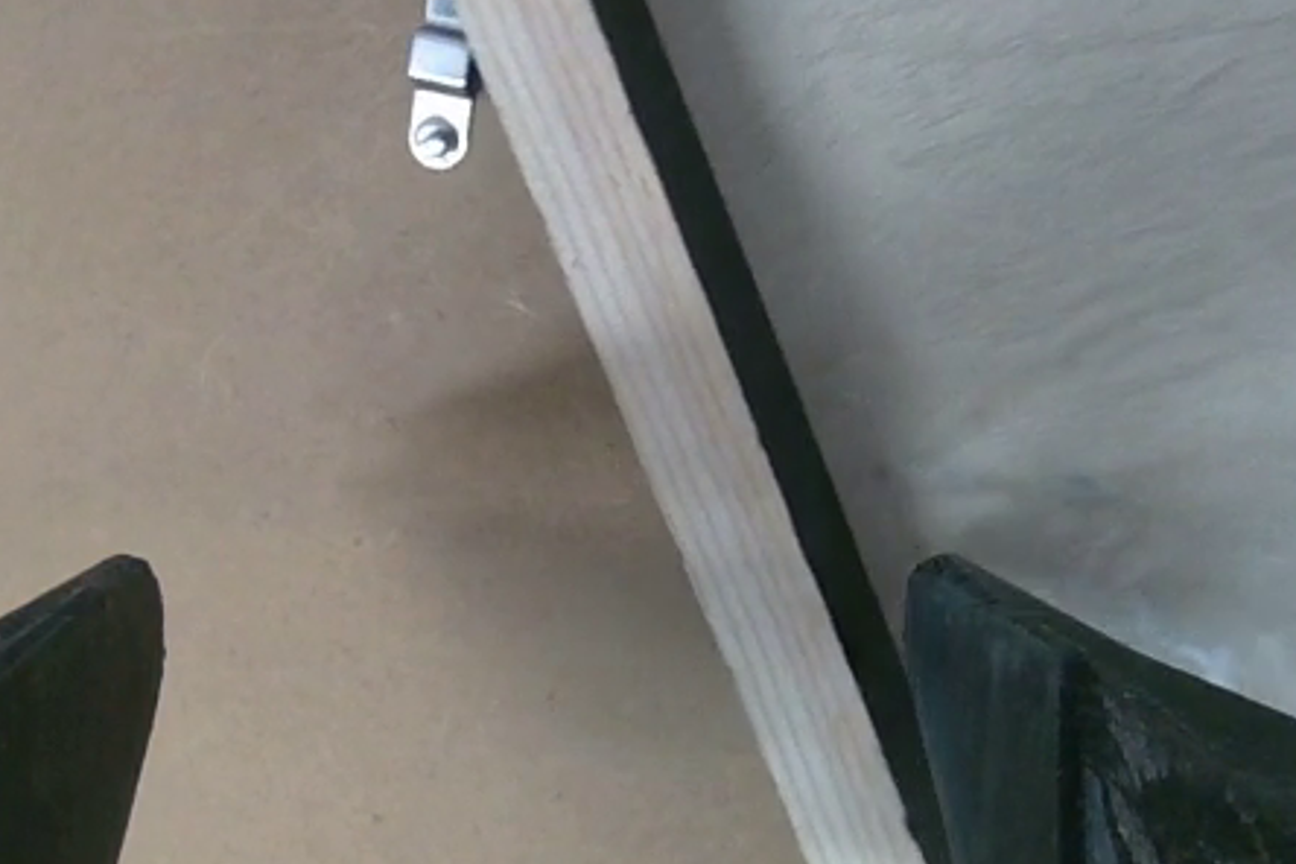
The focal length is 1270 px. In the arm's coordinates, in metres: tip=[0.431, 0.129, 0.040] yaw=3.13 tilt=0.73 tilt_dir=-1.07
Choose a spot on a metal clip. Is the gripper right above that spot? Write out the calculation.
Metal clip: at (442, 45)
Going straight down, the gripper lands at: (610, 519)
Error right in the image ≈ -0.022 m
Error up in the image ≈ 0.061 m
Image right, in the arm's axes = (cos(yaw), sin(yaw)) = (cos(3.13), sin(3.13)) = (-1.000, 0.012)
Image up, in the arm's axes = (-sin(yaw), cos(yaw)) = (-0.012, -1.000)
Move = error right × image right + error up × image up = -0.022 × (-1.000, 0.012) + 0.061 × (-0.012, -1.000) = (0.021, -0.061) m
Target = tip + move = (0.431, 0.129) + (0.021, -0.061) = (0.452, 0.068) m
Length of the move = √(0.021² + (-0.061)²) = 0.065 m
Lined up (within 0.02 m)? 0.065 ≥ 0.02, so no
